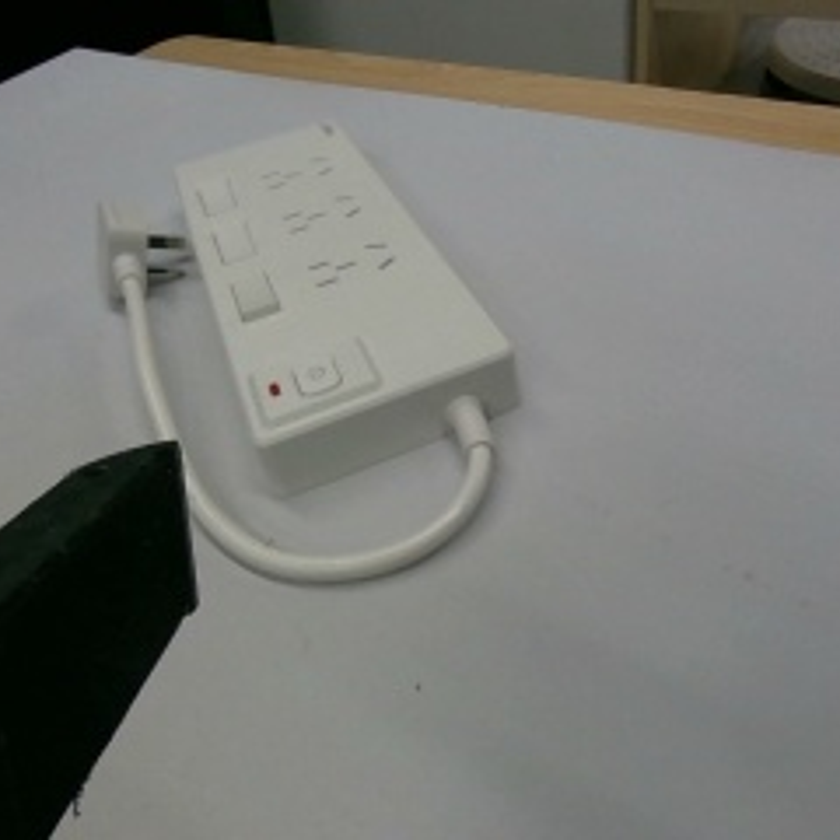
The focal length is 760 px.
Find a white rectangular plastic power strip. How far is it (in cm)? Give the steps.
Location: (362, 337)
Endpoints: (222, 333), (441, 260)
Apparent size = sqrt((441 - 222)**2 + (333 - 260)**2) = 231 px
Physical size ~ 8.3 cm
Depth = focal length * physical size / apparent size = 760 * 8.3 / 231 = 27.3 cm
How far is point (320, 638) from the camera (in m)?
0.20
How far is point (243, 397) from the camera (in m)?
0.24
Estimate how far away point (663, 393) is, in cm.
25.3
